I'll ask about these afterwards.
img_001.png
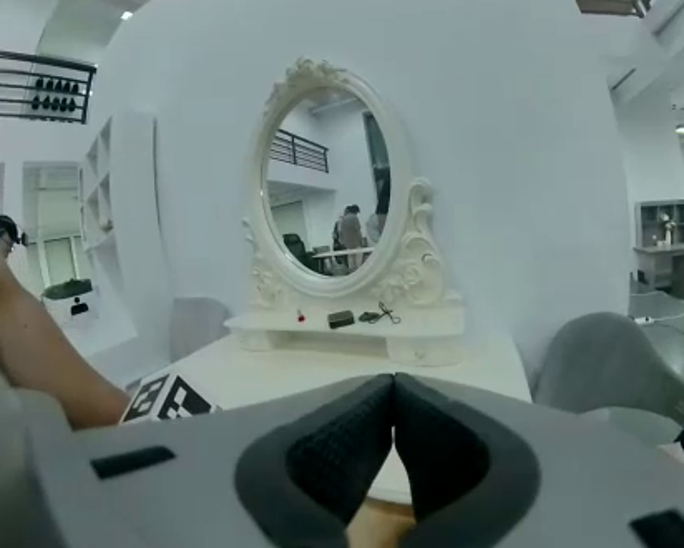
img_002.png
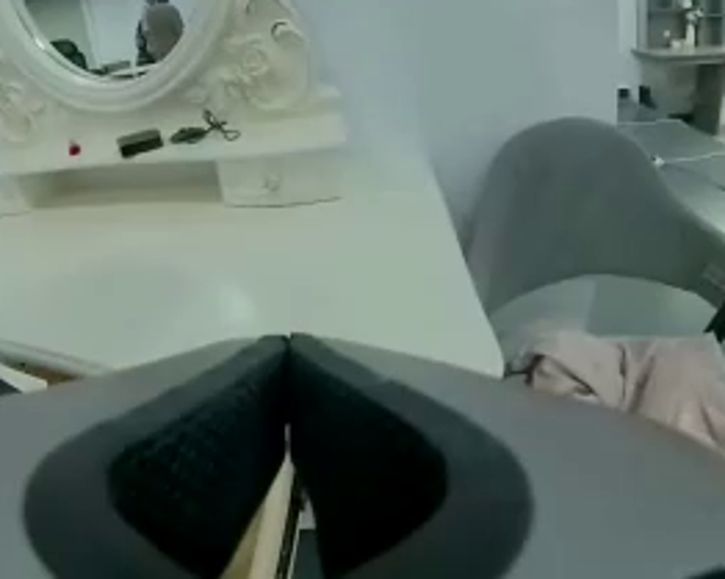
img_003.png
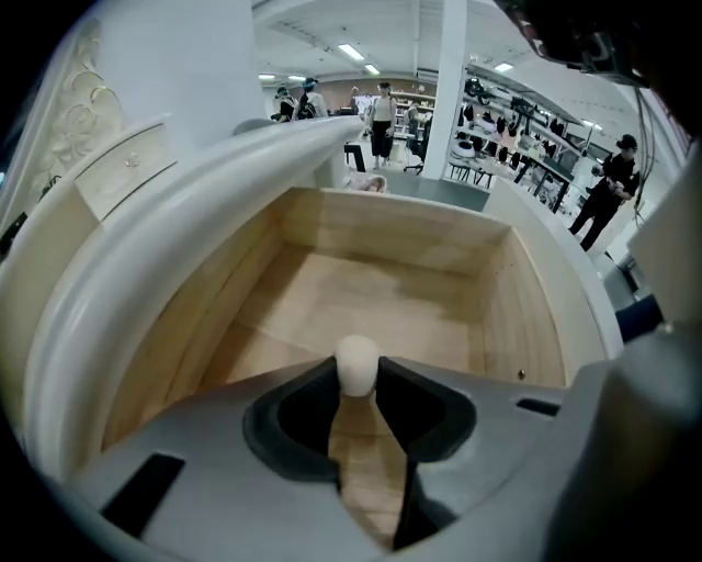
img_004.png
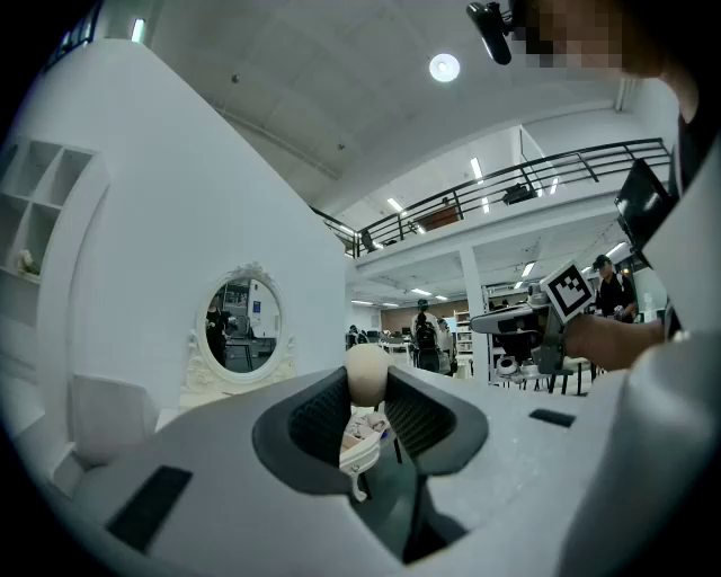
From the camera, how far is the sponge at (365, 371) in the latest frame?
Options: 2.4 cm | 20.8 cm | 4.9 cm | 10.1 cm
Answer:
10.1 cm
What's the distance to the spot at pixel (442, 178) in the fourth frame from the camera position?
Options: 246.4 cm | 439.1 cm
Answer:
439.1 cm
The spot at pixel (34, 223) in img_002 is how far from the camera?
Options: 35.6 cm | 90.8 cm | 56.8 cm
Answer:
56.8 cm
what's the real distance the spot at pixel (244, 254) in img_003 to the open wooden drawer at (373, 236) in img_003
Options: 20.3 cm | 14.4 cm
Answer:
14.4 cm
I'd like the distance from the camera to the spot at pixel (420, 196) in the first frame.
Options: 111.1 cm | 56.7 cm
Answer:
56.7 cm
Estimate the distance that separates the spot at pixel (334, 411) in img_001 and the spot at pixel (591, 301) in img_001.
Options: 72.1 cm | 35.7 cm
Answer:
72.1 cm
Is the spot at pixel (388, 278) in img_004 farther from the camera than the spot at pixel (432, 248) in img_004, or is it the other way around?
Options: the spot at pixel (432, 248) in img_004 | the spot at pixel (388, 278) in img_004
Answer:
the spot at pixel (388, 278) in img_004
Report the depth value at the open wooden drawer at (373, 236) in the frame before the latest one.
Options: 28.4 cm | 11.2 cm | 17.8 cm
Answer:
17.8 cm
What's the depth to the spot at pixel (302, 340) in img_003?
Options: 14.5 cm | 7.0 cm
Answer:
14.5 cm
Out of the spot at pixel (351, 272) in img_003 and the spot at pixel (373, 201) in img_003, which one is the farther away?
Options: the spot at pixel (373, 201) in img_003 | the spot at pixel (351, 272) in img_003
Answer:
the spot at pixel (351, 272) in img_003
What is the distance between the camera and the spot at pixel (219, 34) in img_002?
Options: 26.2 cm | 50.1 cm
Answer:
50.1 cm
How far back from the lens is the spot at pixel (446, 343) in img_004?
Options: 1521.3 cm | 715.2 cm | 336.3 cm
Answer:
336.3 cm
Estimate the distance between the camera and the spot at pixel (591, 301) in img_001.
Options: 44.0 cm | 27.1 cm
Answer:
44.0 cm
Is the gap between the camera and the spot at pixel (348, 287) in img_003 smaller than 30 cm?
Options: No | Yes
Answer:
Yes
